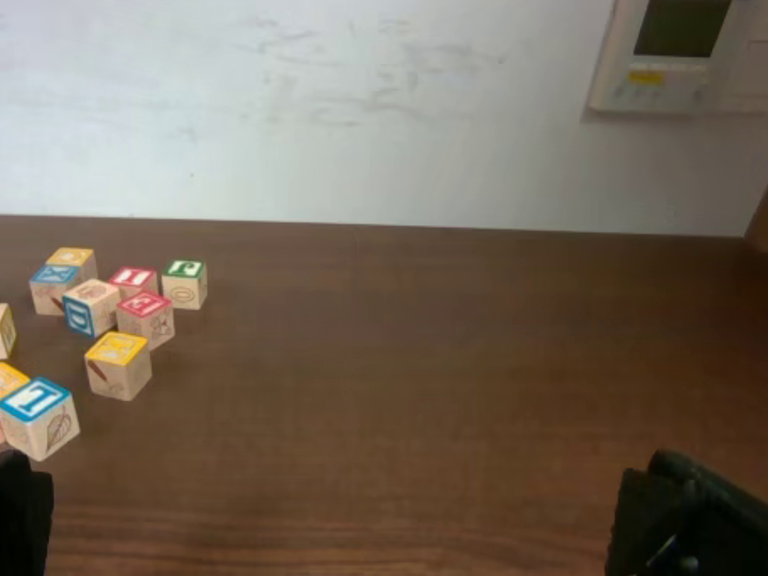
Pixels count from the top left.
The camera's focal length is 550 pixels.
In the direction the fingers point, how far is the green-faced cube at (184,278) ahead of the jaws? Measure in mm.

332 mm

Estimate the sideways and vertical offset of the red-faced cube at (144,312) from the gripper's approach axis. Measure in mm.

118 mm to the left, 111 mm down

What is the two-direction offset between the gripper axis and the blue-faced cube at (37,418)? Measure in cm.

14.8 cm to the left, 11.9 cm down

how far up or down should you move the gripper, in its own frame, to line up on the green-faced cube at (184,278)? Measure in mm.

108 mm down

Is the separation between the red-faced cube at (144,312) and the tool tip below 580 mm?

yes

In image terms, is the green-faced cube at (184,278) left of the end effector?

yes

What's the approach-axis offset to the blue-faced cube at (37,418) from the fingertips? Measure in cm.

16.8 cm

